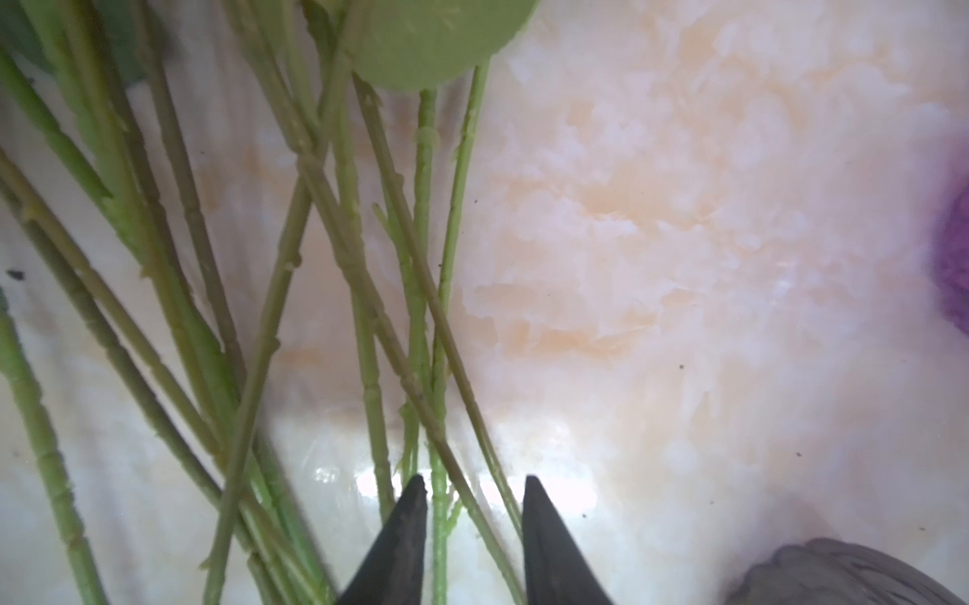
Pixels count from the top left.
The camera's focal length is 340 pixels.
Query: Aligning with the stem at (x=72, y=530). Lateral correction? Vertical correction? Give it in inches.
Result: 4.9 in to the left; 0.8 in down
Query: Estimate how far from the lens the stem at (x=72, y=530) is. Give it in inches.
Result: 4.2 in
